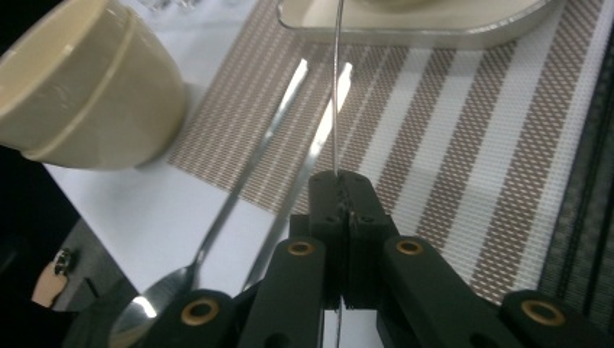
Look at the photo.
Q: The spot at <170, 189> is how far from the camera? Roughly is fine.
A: 216 mm
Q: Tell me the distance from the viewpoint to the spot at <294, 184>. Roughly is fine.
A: 160 mm
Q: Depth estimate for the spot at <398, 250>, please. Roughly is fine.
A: 71 mm
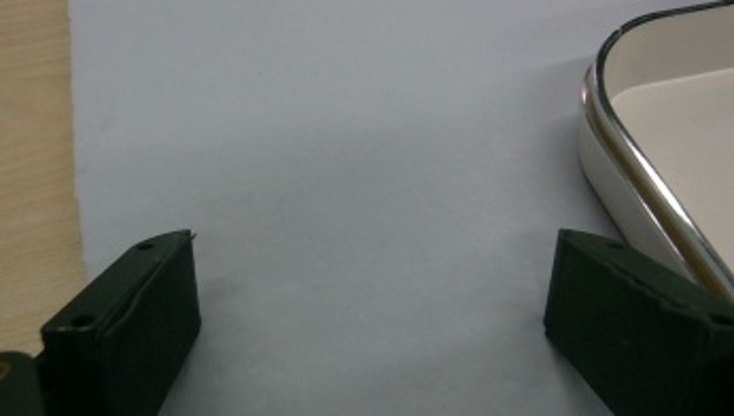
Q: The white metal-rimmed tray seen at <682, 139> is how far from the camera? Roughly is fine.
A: 131 mm
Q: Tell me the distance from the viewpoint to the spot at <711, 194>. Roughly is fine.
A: 122 mm
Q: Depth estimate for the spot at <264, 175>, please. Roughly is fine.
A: 123 mm
